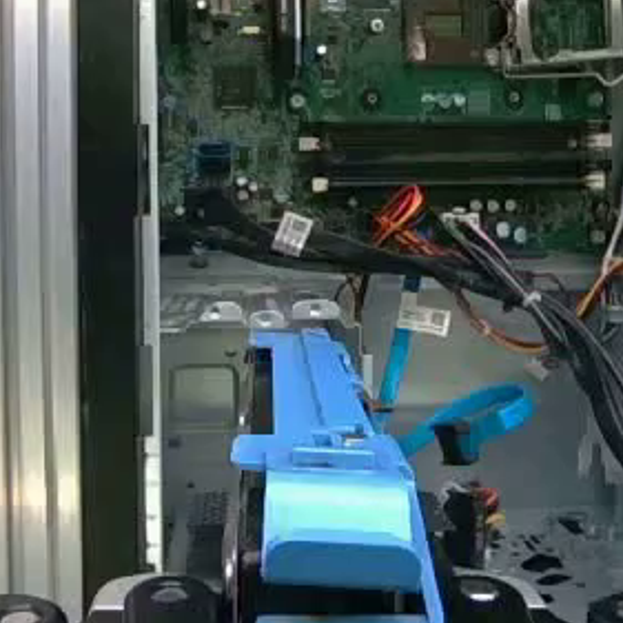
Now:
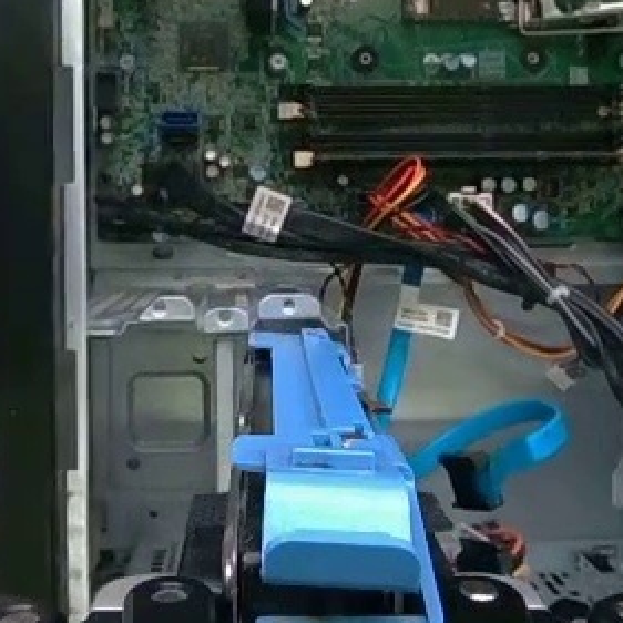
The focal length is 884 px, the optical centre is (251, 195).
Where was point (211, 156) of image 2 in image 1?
[242, 181]
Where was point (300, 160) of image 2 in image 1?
[317, 186]
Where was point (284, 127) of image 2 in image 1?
[304, 157]
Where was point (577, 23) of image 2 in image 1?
[552, 68]
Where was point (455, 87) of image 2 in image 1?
[448, 122]
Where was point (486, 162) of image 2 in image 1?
[474, 187]
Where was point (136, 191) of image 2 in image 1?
[178, 212]
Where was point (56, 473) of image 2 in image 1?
[137, 440]
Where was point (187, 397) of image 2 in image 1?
[220, 386]
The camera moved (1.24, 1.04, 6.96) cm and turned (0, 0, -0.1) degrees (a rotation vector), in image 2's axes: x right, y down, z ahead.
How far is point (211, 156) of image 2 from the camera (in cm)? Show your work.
Match in image 1: (242, 181)
Lens distortion: small
Corrected for the turn = (242, 181) rotated by (0, 0, 0.1) degrees = (242, 181)
Disparity in x = 242 - 211 = 31 px
Pixels from centre = 242 - 251 = -9 px
Depth = (focal length * move right - pixels from centre * move ahead) / disparity = (884 * 1.24 - (-9) * 6.96) / 31 = (1096.16 - (-62.64)) / 31 = 1158.8 / 31 = 37.4 cm
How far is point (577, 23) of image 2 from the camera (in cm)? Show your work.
Match in image 1: (552, 68)
Lens distortion: small
Corrected for the turn = (552, 68) rotated by (0, 0, 0.1) degrees = (552, 69)
Disparity in y = 69 - 23 = 46 px
Pixels from centre = 69 - 195 = -126 px
Depth = (focal length * move down - pixels from centre * move ahead) / disparity = (884 * 1.04 - (-126) * 6.96) / 46 = (919.36 - (-876.96)) / 46 = 1796.32 / 46 = 39.1 cm
